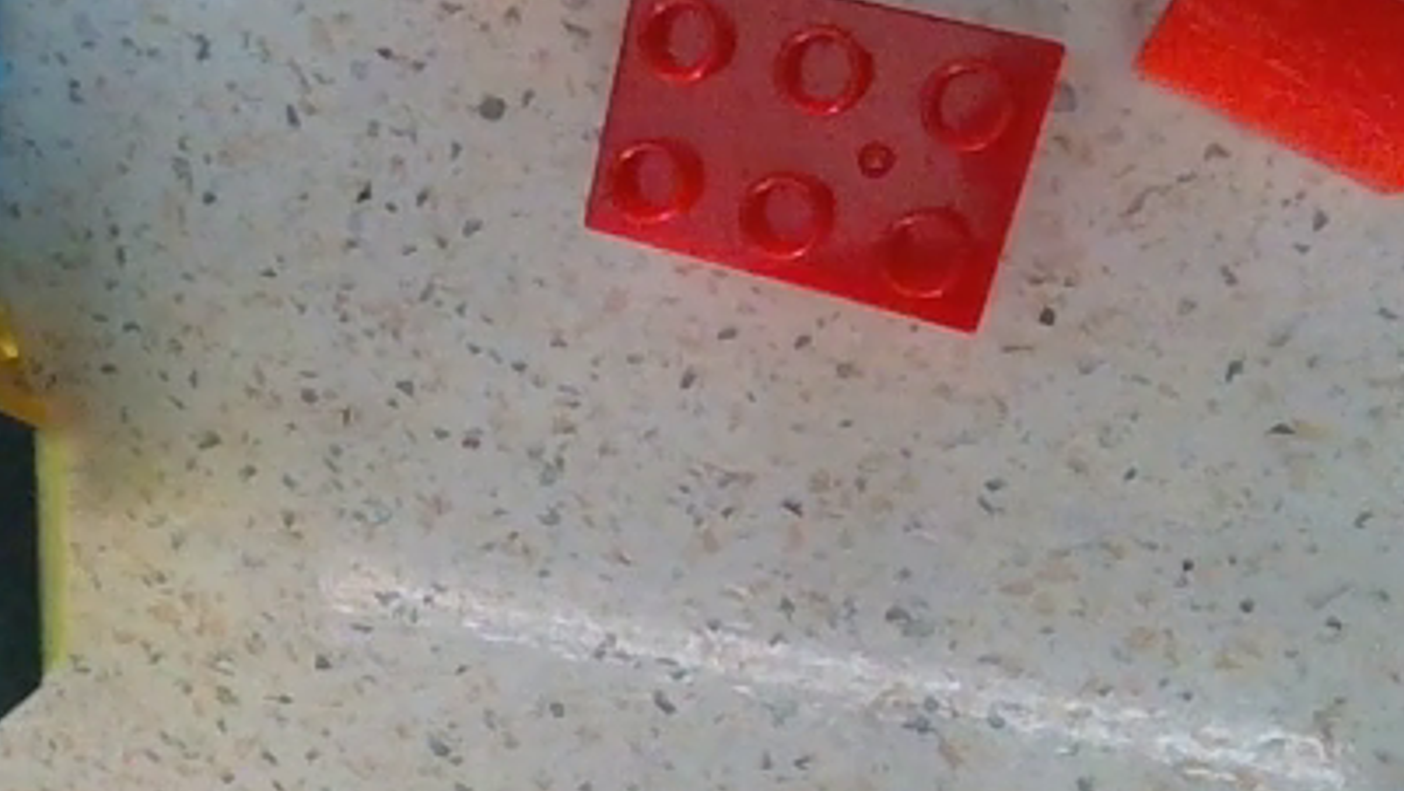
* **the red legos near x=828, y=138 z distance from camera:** 15.1 cm
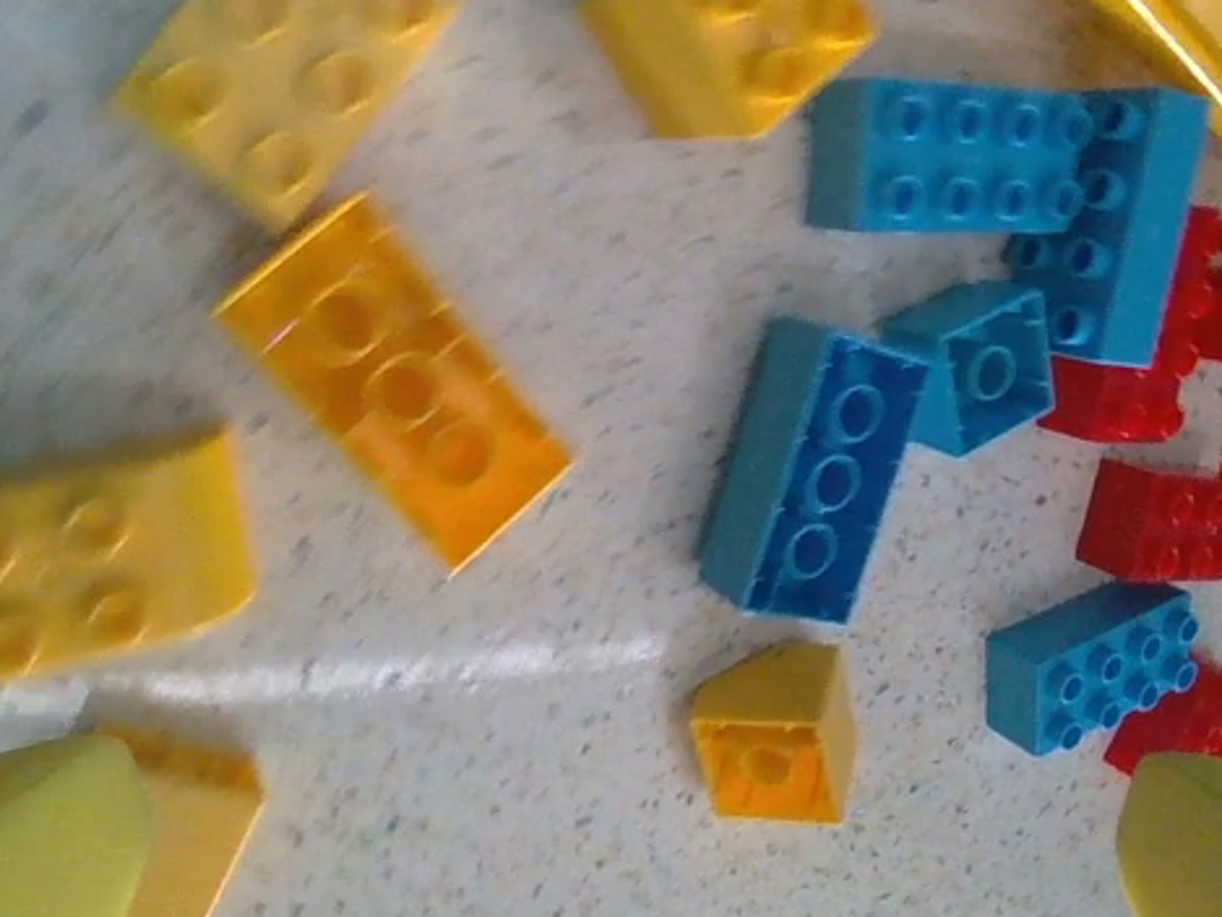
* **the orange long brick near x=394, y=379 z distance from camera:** 17.5 cm
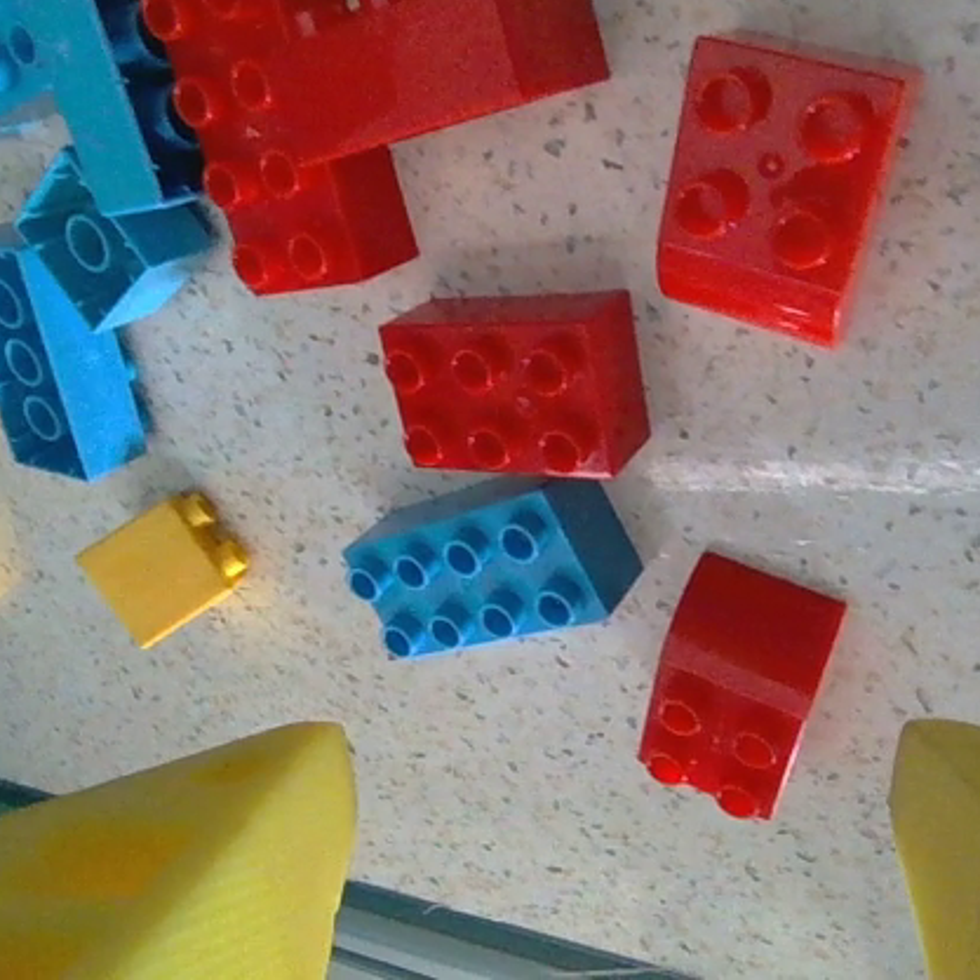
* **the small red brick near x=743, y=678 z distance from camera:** 18.1 cm
